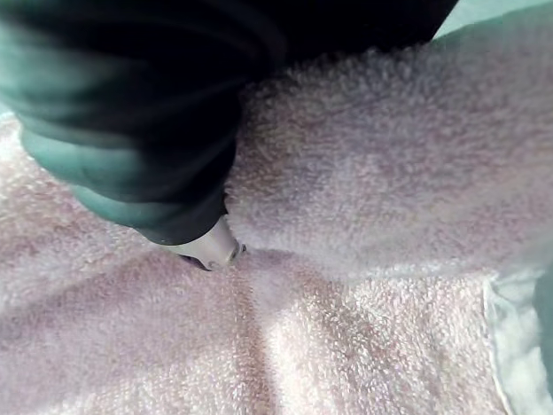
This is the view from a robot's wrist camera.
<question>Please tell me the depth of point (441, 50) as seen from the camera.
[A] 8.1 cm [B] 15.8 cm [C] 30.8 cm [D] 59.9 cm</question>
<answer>[A] 8.1 cm</answer>
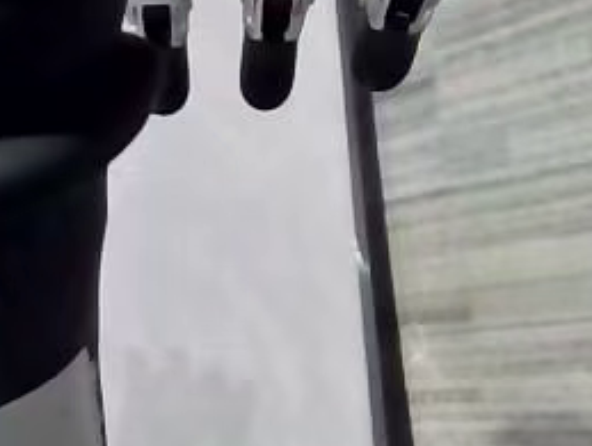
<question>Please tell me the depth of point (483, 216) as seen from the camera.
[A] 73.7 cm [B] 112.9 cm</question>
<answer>[A] 73.7 cm</answer>
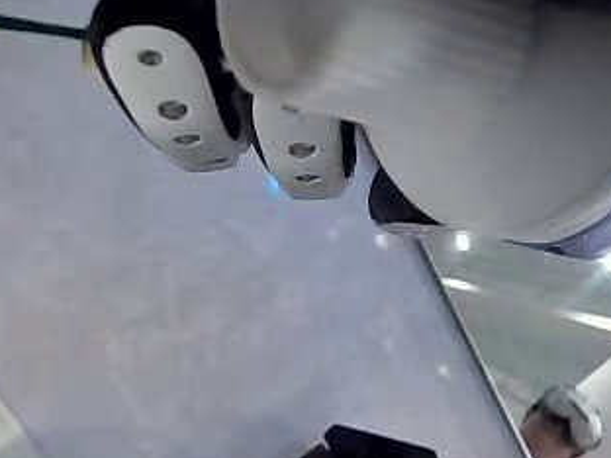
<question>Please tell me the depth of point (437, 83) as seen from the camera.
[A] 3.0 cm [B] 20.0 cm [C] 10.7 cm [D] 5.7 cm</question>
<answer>[D] 5.7 cm</answer>
